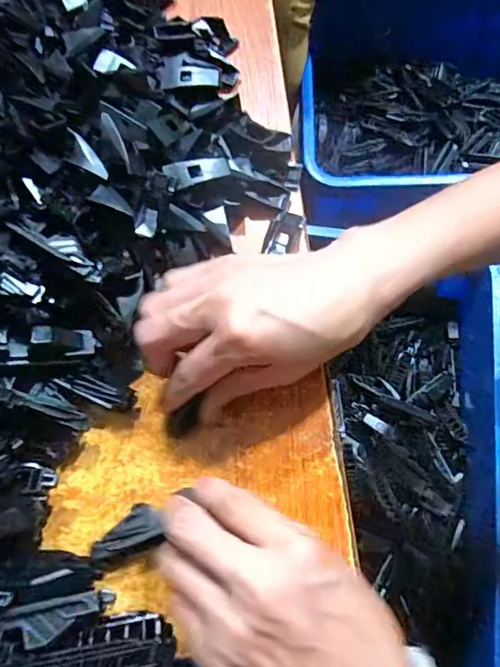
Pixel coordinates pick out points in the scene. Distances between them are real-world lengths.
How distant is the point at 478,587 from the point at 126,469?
472 mm

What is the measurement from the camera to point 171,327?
0.244 meters

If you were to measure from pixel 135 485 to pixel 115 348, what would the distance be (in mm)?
77

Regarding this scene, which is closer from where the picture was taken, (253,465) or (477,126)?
(253,465)

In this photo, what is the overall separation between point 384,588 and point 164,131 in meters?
0.539

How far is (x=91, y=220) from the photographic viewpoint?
0.296 metres

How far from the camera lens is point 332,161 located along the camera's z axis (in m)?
0.753

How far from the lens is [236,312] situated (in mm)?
229

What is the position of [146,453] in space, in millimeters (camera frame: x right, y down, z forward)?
(-58, 67, 296)

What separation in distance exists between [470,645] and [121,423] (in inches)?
18.84

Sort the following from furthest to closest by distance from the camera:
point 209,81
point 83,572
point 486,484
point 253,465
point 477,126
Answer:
point 477,126
point 486,484
point 209,81
point 253,465
point 83,572

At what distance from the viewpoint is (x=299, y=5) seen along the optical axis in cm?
60.9

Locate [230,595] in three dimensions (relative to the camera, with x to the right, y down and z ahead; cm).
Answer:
(-0.7, 10.0, 20.6)

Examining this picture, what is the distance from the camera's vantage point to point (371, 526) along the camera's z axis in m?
0.617

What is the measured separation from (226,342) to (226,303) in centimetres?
1.8

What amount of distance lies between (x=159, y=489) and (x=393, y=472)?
16.35 inches

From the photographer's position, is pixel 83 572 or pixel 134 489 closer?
pixel 83 572

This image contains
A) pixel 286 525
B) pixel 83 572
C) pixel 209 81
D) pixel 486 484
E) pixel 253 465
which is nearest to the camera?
pixel 286 525

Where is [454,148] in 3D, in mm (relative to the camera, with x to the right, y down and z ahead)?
(302, -274, 712)

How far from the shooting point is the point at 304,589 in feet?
0.664

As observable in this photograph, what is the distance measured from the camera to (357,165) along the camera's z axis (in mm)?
737

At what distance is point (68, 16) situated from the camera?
338 millimetres

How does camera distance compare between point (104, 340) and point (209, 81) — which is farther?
point (209, 81)
